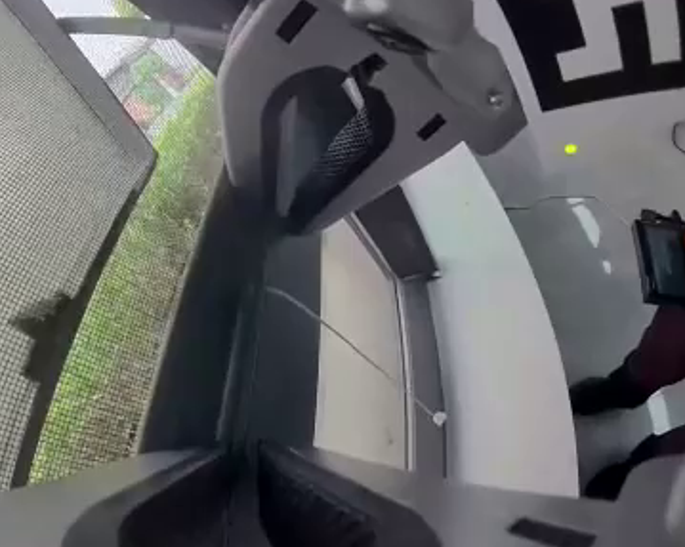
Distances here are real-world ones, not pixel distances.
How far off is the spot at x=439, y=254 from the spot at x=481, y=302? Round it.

around 21 centimetres

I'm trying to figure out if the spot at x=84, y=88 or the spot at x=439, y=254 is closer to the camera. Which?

the spot at x=84, y=88

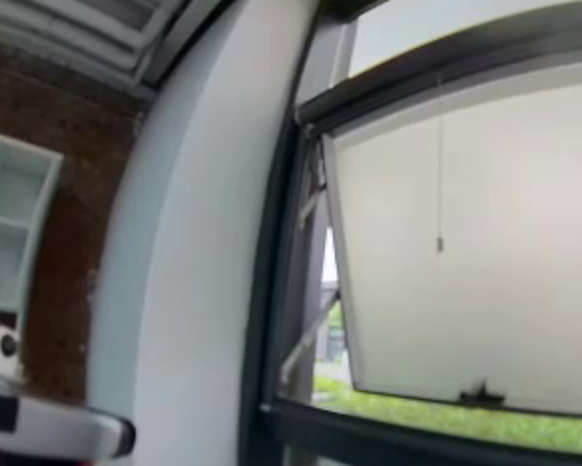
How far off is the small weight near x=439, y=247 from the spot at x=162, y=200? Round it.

around 64 centimetres

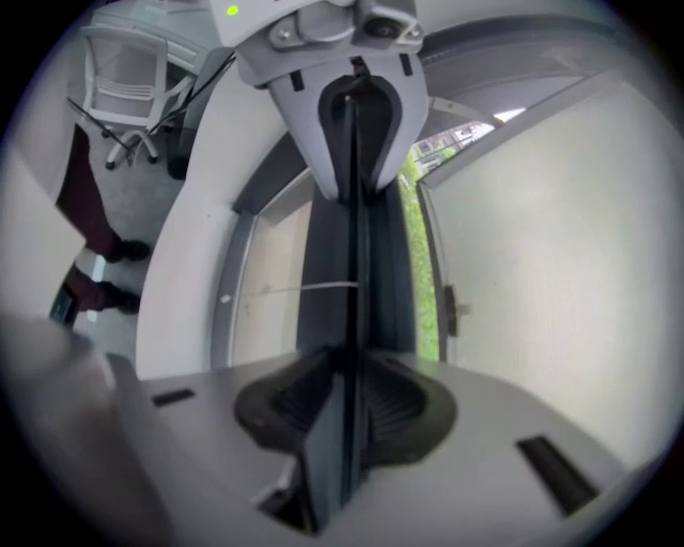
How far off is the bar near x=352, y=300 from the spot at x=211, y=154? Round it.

around 69 centimetres

